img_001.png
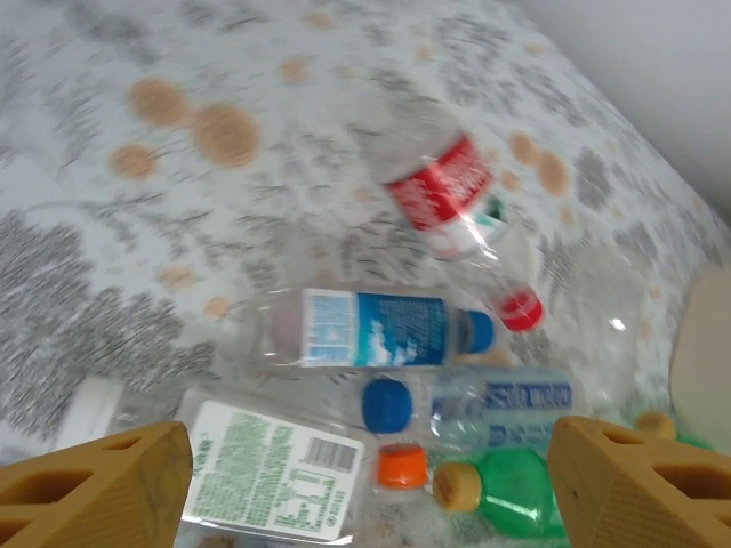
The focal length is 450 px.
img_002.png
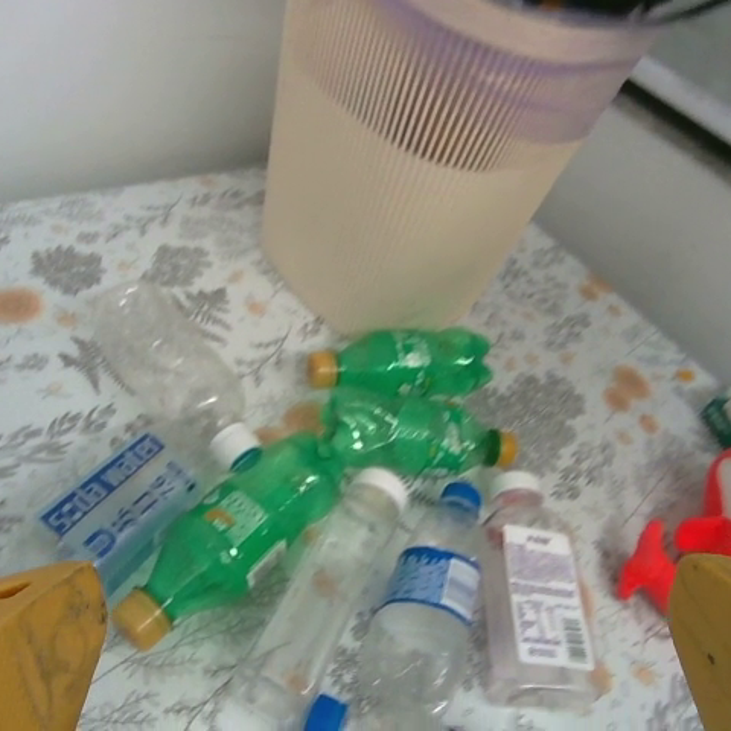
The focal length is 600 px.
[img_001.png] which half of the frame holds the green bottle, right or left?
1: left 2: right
2
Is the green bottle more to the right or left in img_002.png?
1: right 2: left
2
